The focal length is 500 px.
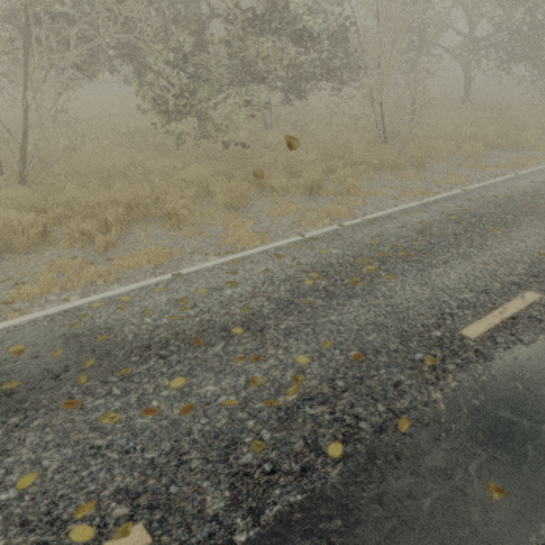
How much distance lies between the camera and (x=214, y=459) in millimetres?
3690

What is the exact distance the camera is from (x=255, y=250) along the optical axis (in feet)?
25.2

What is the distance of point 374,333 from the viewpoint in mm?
5161

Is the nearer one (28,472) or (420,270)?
(28,472)

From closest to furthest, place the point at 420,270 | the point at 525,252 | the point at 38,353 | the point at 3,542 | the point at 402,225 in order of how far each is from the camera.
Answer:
the point at 3,542 < the point at 38,353 < the point at 420,270 < the point at 525,252 < the point at 402,225

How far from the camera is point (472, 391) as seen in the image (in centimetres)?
422

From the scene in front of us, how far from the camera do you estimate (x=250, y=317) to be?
5.62 m

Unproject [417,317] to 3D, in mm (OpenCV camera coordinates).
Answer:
(1632, 506, 5409)

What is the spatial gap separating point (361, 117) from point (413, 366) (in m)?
15.1

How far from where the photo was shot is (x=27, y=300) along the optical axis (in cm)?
675

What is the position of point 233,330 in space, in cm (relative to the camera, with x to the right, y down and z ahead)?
(-39, 61, 535)

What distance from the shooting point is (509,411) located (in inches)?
156

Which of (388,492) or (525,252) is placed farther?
(525,252)

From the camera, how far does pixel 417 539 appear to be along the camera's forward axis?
2988 mm

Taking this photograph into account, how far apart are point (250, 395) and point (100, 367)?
5.01 ft

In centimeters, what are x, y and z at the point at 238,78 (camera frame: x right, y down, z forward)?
(-87, -531, 1400)

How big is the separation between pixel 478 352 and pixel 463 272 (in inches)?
76.6

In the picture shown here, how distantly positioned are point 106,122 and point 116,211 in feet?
33.1

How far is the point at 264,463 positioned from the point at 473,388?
1.98m

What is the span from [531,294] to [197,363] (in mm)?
4026

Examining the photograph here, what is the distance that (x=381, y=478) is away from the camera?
3427 millimetres

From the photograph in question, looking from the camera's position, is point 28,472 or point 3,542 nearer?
point 3,542

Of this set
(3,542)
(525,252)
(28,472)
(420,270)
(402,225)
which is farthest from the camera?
(402,225)
